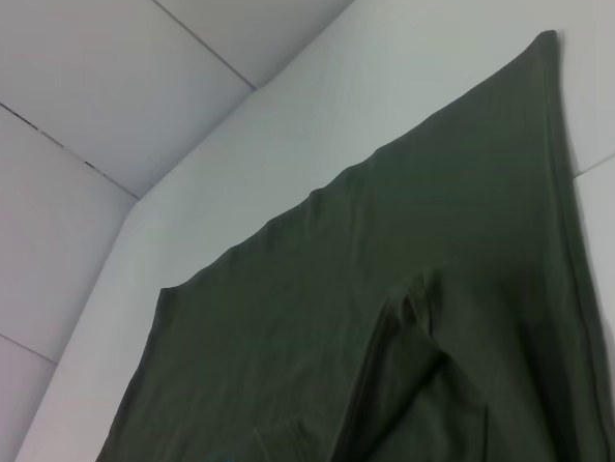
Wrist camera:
Which is further off, point (390, 134) or point (136, 81)? Answer: point (136, 81)
Depth reading at point (500, 382) (centimeters)? Digits only. Answer: 28.5
Can you tell how far point (117, 115) is from the camera (centimeters)? Digits only. Answer: 111.5
